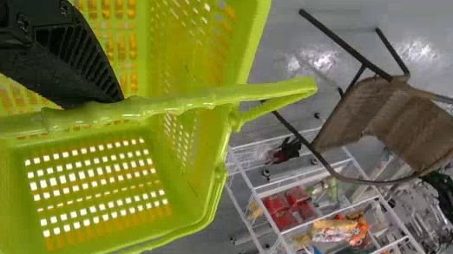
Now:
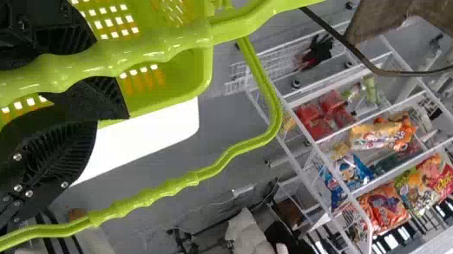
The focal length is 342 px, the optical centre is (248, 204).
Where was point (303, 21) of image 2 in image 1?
[276, 122]
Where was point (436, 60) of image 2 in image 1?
[389, 164]
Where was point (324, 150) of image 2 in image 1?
[287, 240]
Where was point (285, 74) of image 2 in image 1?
[258, 165]
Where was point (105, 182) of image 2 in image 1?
hidden
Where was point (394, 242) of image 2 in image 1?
out of view
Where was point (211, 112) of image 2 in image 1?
hidden
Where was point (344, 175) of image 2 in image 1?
out of view
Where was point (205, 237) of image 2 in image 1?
out of view
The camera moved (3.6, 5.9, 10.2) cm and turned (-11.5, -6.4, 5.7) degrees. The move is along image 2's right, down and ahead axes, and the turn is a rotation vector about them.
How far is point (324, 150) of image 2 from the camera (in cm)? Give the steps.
In image 1: (287, 240)
Lens distortion: small
Without the rotation = (287, 240) rotated by (11.5, 6.4, -5.7) degrees = (326, 165)
Disparity in y = 165 - 150 = 15 px
Pixels from centre = 165 - 204 = -39 px
Depth = (focal length * move down - pixels from centre * move ahead) / disparity = (342 * 5.9 - (-39) * 10.2) / 15 = (2017.8 - (-397.8)) / 15 = 2415.6 / 15 = 161.0 cm
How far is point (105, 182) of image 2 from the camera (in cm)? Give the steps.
In image 1: hidden, so can't triangulate
Depth by eye ≈ 219.4 cm
